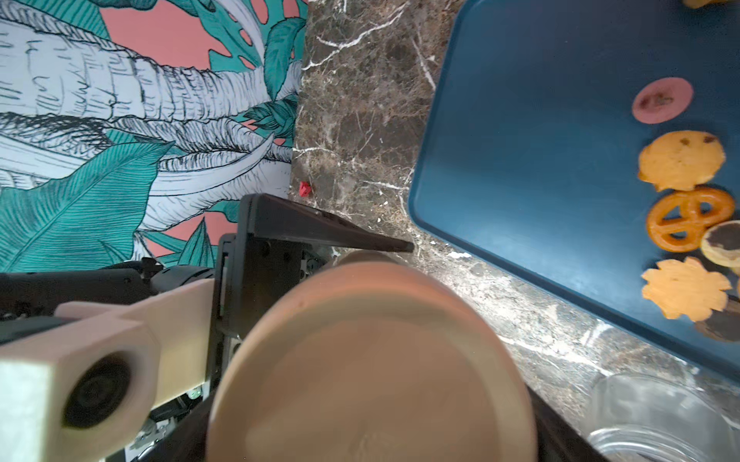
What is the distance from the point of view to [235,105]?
549 mm

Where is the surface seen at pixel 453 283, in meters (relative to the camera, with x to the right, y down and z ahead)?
(0.117, 0.058, 0.351)

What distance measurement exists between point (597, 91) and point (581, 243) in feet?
0.424

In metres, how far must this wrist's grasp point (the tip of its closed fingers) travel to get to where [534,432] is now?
0.052

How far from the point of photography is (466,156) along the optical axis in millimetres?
322

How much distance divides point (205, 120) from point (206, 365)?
0.540m

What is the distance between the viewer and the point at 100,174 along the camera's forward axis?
0.451 metres

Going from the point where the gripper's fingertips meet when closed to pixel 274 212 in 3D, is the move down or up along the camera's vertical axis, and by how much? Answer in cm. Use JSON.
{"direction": "up", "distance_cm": 6.3}

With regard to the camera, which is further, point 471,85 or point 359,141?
point 359,141

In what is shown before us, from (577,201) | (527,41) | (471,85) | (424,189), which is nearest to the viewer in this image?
(577,201)

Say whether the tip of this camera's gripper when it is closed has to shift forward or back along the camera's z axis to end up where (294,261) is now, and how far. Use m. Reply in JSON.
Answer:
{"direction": "forward", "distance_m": 0.061}

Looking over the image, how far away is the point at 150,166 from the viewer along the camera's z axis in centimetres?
49.1

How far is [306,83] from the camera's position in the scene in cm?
56.1

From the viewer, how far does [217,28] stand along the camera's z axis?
0.492m

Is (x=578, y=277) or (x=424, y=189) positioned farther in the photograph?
(x=424, y=189)

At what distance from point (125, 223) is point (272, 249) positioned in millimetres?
540

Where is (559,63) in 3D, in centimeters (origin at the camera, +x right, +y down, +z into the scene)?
(18.8, -15.8, 25.1)

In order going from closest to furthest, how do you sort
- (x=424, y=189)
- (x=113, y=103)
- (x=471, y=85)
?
(x=471, y=85), (x=424, y=189), (x=113, y=103)

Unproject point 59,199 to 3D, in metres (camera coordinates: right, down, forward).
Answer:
(-0.510, -0.060, 0.430)

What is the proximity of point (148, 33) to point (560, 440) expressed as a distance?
0.667 m

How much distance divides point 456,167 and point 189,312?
1.025 ft

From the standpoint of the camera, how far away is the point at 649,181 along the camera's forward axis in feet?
0.675

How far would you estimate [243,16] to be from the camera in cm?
51.3

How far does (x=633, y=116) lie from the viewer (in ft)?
0.716

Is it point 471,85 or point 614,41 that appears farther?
point 471,85

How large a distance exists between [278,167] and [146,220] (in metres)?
0.290

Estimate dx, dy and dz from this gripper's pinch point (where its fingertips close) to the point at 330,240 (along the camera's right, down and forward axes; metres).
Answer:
(-0.019, -0.049, 0.037)
